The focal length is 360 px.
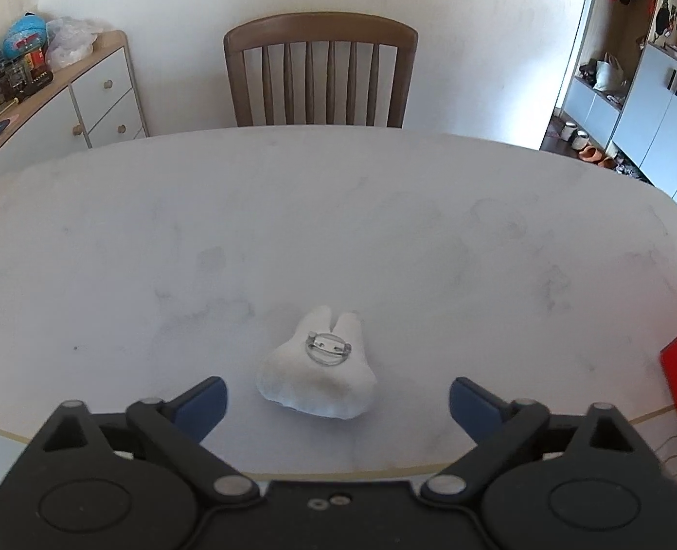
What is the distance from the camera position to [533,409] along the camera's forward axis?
0.085m

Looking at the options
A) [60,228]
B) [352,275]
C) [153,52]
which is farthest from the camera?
[153,52]

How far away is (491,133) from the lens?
3.385 feet

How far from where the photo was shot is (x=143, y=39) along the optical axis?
0.716m

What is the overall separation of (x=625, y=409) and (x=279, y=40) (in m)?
0.876

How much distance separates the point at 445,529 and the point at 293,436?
0.380 feet

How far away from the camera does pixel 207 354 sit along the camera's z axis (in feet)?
0.577

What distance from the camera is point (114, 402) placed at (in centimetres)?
15.4

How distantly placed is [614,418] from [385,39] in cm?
86.7

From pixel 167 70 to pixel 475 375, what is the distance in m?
1.032

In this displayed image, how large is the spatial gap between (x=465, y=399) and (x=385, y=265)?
115 millimetres

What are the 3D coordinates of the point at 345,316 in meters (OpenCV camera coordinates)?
(0.003, 0.021, 0.180)

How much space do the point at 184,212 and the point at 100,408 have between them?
150mm

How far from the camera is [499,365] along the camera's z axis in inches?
6.93

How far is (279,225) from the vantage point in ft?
0.780

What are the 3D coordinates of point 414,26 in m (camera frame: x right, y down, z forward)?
(0.195, -0.654, 0.774)

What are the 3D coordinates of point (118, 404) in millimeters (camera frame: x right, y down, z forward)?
(-114, 65, 153)

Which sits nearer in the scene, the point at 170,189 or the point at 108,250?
the point at 108,250

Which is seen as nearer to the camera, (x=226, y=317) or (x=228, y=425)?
(x=228, y=425)

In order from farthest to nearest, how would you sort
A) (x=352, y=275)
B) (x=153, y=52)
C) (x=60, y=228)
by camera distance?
(x=153, y=52)
(x=60, y=228)
(x=352, y=275)

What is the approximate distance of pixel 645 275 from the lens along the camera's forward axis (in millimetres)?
227

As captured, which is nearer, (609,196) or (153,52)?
(609,196)

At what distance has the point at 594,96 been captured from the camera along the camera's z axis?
185.5 centimetres
